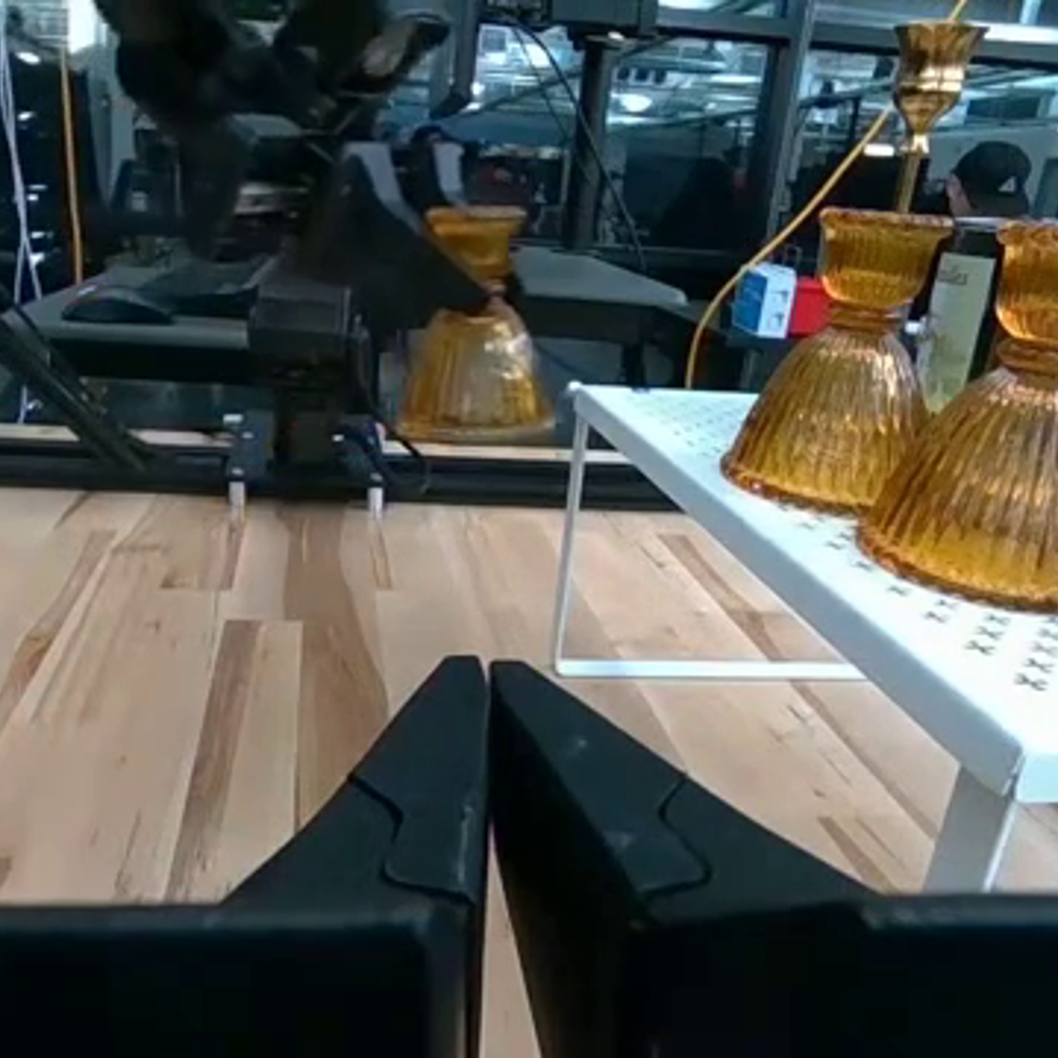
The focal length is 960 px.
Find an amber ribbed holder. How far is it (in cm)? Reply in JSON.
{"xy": [1000, 518], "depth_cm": 23.4}
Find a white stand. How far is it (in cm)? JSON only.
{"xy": [662, 665], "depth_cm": 52.1}
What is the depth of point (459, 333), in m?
0.38
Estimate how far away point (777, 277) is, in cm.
234.9
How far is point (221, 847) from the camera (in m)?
0.36
